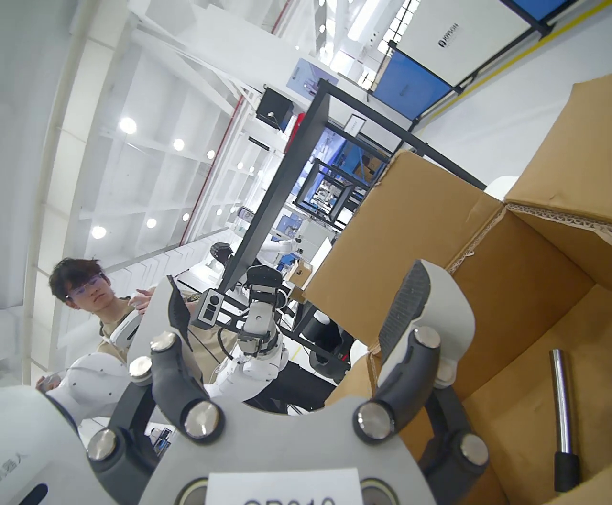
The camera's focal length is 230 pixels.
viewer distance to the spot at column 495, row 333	0.261m.
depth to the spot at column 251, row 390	0.507m.
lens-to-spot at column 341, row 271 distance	0.292m.
